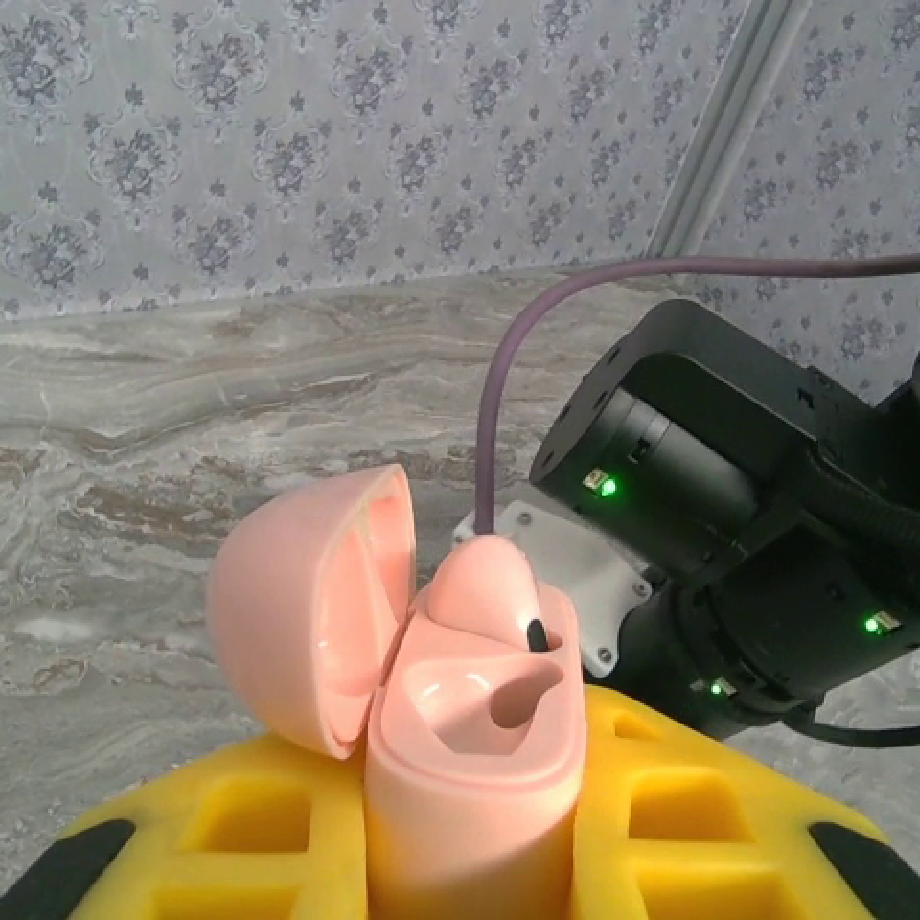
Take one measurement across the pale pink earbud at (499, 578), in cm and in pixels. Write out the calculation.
Real size ≈ 1.0 cm
Opposite edges: (483, 634), (511, 540)
Apparent size = √((511 - 483)² + (634 - 540)²) = 98 px
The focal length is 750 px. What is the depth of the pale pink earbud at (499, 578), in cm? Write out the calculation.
Depth = focal length × real size / apparent size = 750 × 1.0 / 98 = 7.7 cm
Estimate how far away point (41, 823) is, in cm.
29.1
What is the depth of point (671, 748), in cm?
6.8
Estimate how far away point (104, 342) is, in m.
0.516
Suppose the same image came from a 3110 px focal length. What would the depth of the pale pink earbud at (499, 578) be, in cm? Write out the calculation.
Depth = focal length × real size / apparent size = 3110 × 1.0 / 98 = 31.7 cm
